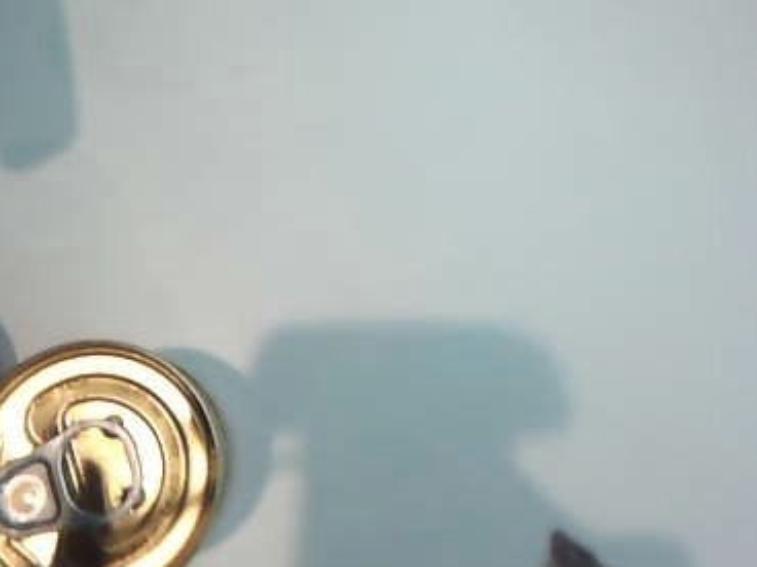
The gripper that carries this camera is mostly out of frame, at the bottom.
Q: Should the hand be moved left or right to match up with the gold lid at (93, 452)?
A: left
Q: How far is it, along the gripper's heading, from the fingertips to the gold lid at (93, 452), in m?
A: 0.071
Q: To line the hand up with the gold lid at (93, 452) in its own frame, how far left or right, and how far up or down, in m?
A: 0.029 to the left / 0.067 down
